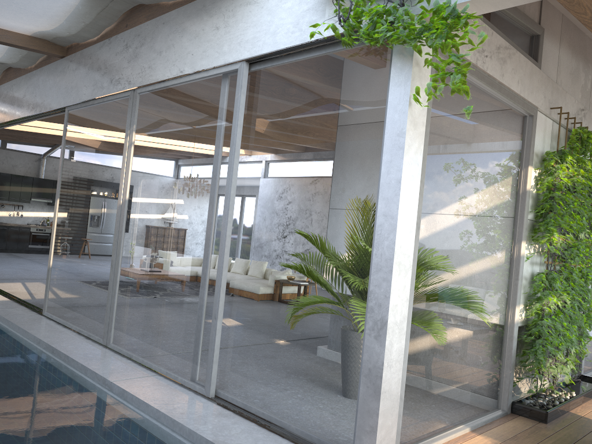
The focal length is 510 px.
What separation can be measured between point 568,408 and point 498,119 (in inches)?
106

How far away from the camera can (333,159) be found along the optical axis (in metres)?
3.51

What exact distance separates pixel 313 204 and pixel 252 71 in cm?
135

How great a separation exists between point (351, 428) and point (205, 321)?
5.11 ft

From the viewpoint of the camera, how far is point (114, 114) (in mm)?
5731

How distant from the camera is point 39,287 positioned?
8.96 m

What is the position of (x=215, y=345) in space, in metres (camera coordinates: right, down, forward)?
(-0.64, 0.99, 4.09)

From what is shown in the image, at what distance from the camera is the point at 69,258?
20.5 feet

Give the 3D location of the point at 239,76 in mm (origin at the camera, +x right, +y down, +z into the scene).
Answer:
(-464, -1186, 4181)

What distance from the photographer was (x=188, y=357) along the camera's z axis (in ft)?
14.2

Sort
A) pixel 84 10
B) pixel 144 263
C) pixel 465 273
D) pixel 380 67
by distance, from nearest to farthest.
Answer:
pixel 380 67
pixel 465 273
pixel 144 263
pixel 84 10

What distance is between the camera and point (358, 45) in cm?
344

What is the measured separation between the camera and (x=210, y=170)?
14.3 ft

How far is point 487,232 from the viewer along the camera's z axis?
3.98 m

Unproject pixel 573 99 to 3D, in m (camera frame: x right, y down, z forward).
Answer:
(2.74, -1.22, 5.07)

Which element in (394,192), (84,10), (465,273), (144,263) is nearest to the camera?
(394,192)

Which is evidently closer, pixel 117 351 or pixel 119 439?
pixel 119 439

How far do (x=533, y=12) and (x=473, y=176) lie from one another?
1743mm

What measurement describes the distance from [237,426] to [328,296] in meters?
1.13

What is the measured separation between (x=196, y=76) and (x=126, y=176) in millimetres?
1423

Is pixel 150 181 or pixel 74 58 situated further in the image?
pixel 74 58

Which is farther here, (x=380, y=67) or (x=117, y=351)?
(x=117, y=351)

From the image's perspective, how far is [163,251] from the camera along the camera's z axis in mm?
4766
